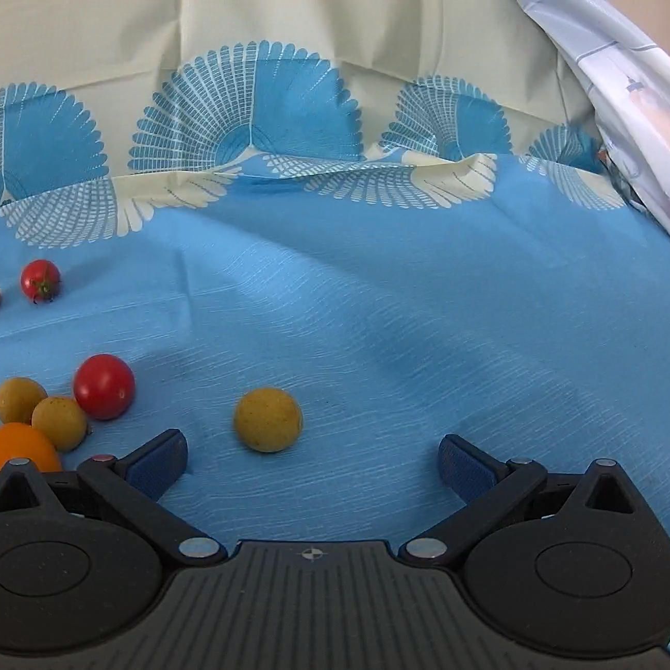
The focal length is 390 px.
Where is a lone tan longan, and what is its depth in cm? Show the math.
Pixel: (268, 420)
Opposite edges: (233, 420), (302, 420)
Size in the image = 302 - 233 = 69 px
Physical size ≈ 2.6 cm
Depth = focal length × physical size / size in the image = 390 × 2.6 / 69 = 14.7 cm
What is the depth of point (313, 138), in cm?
38.1
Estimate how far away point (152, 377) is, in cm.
16.7
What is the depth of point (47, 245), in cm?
27.1
